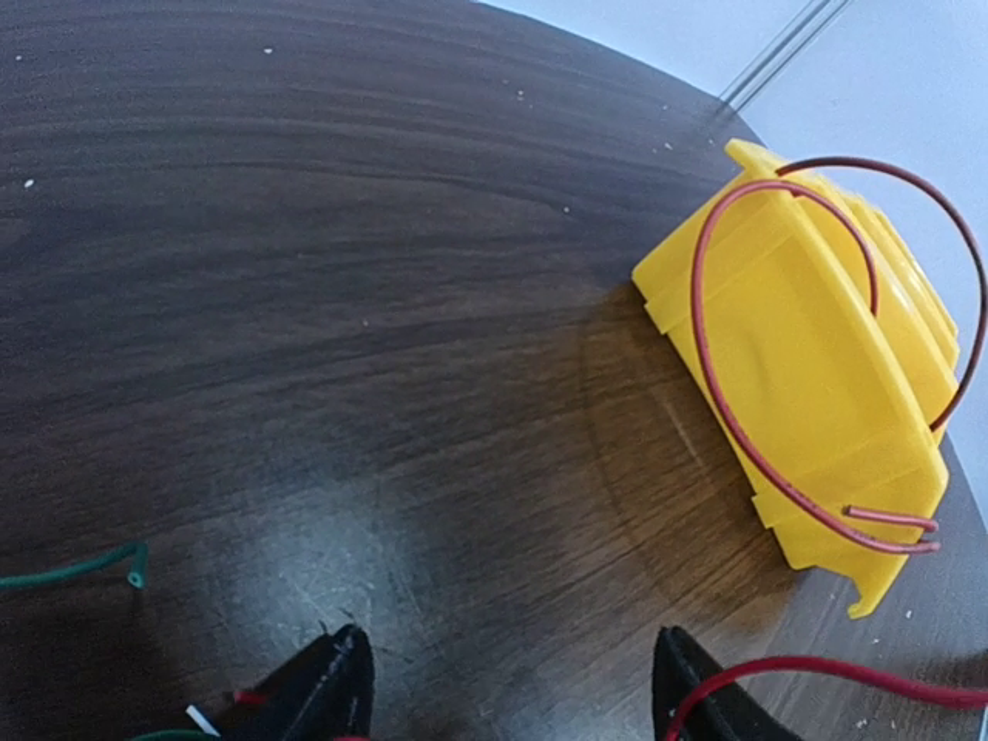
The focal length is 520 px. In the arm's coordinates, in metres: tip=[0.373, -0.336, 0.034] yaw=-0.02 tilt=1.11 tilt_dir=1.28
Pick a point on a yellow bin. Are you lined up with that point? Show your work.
Yellow bin: pixel (839, 389)
Going straight down, the gripper lands at: (464, 662)
Gap right in the picture ≈ 0.108 m
Gap up in the picture ≈ 0.078 m
Picture right, in the arm's axes = (cos(yaw), sin(yaw)) = (cos(-0.02), sin(-0.02)) = (1.000, -0.020)
Picture up, in the arm's axes = (-sin(yaw), cos(yaw)) = (0.020, 1.000)
Move = gap right * picture right + gap up * picture up = 0.108 * (1.000, -0.020) + 0.078 * (0.020, 1.000) = (0.110, 0.076) m
Goal = tip + move = (0.373, -0.336) + (0.110, 0.076) = (0.483, -0.260) m
Length of the move = sqrt(0.110^2 + 0.076^2) = 0.134 m
Lined up (within 0.02 m)? 0.134 >= 0.02, so no
